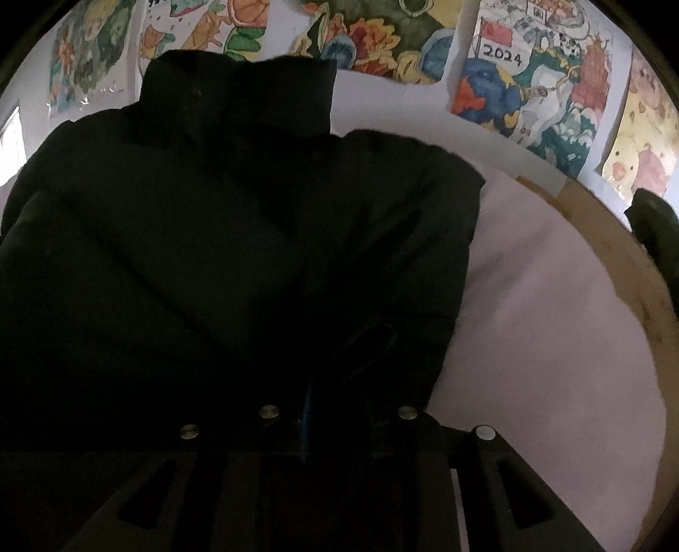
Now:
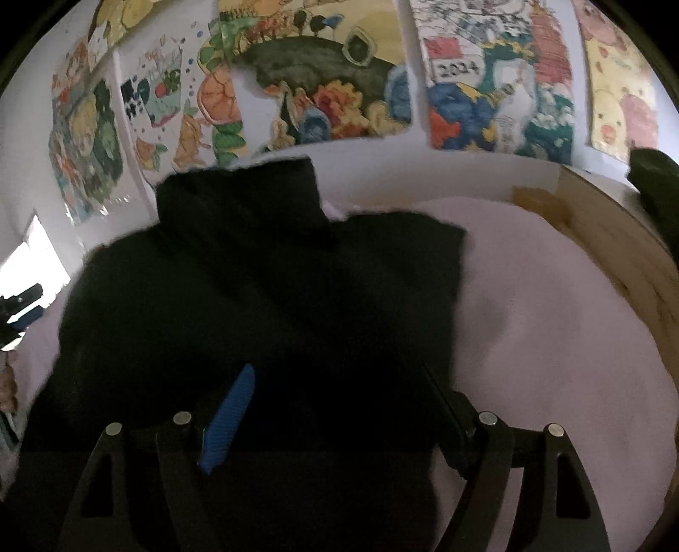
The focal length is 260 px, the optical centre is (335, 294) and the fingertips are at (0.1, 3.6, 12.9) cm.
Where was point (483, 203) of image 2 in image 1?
[496, 172]
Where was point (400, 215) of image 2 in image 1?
[417, 143]
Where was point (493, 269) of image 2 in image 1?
[501, 232]
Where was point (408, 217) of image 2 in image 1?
[426, 146]
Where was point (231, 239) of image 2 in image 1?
[216, 120]
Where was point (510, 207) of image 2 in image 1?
[521, 186]
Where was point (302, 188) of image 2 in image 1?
[316, 86]
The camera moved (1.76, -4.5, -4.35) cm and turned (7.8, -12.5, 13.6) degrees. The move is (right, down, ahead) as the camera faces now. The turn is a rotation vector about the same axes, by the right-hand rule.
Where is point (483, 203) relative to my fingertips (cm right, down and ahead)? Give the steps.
Match in image 1: (496, 172)
Lens distortion: too large to triangulate
Depth ≈ 24.8 cm
Right of the camera ≈ 16.9 cm
Down from the camera ≈ -10.4 cm
From the fingertips = (right, down, depth) - fingertips = (16.9, -10.4, 24.8) - (0.1, 3.6, 12.9) = (16.8, -14.0, 11.9) cm
Would closing now pinch that exact spot? no
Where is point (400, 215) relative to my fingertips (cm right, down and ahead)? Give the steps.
Match in image 1: (417, 143)
Lens distortion: too large to triangulate
Depth ≈ 22.1 cm
Right of the camera ≈ 5.9 cm
Down from the camera ≈ -7.1 cm
From the fingertips = (right, down, depth) - fingertips = (5.9, -7.1, 22.1) - (0.1, 3.6, 12.9) = (5.8, -10.7, 9.2) cm
Would closing now pinch that exact spot? no
